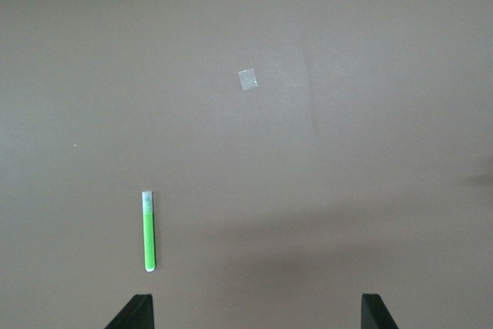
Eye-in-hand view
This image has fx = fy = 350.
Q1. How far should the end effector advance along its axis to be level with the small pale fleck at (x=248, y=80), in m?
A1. About 0.398 meters.

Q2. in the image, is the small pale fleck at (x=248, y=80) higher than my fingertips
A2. Yes.

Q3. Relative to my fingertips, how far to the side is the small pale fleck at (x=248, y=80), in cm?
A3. Left 4.1 centimeters.

